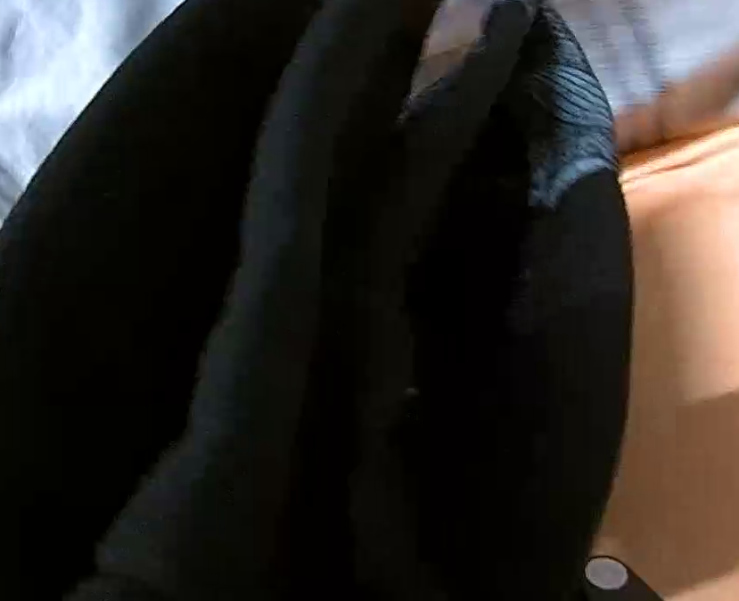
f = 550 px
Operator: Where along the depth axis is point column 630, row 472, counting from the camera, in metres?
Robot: 0.23m
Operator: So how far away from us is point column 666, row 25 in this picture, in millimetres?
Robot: 166mm
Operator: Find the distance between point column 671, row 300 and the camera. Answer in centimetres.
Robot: 24cm
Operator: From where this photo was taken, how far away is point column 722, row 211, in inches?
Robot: 9in
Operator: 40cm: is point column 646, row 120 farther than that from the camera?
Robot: nope
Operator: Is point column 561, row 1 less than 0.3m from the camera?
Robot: yep
